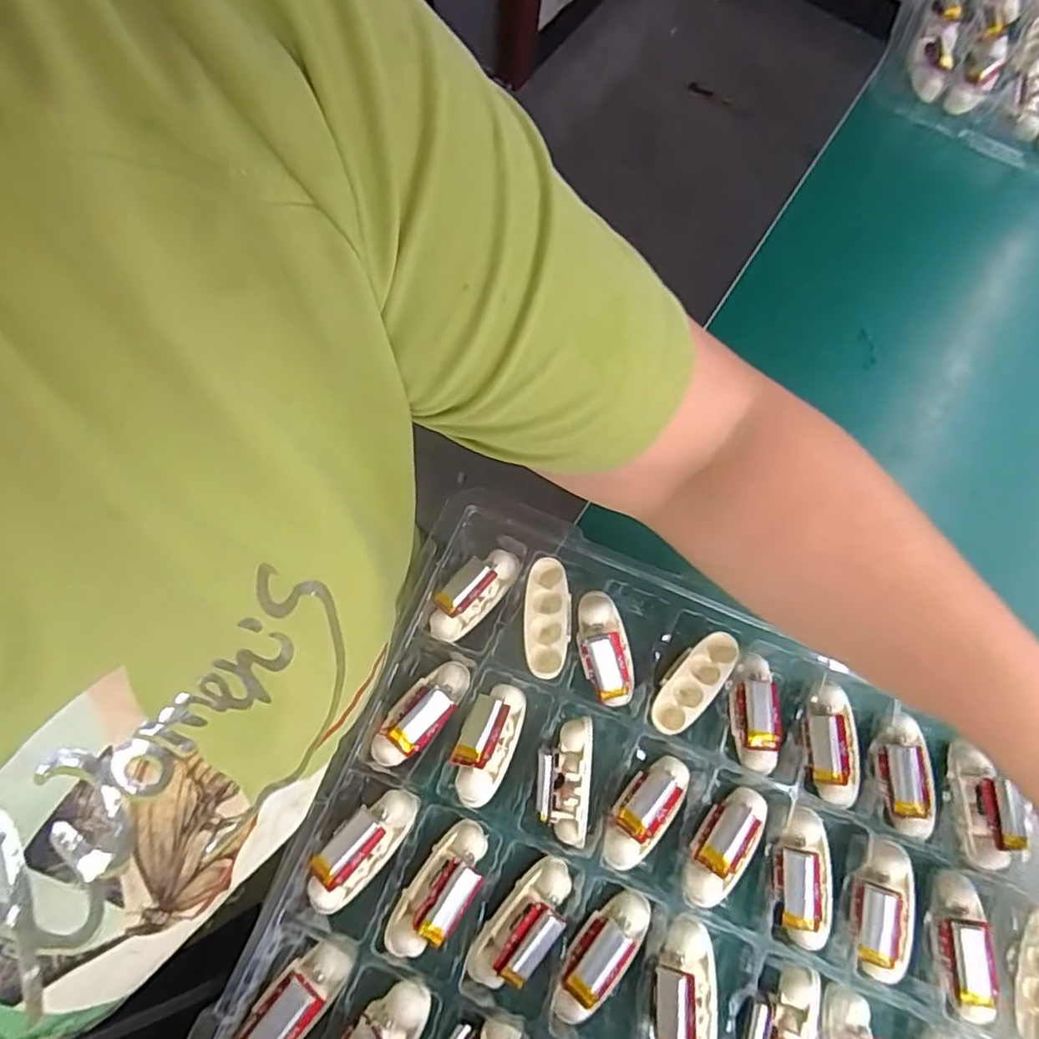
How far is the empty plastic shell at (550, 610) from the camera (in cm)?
35.9
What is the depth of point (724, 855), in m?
0.31
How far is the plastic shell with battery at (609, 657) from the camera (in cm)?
34.3
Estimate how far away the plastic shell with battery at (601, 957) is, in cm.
30.6
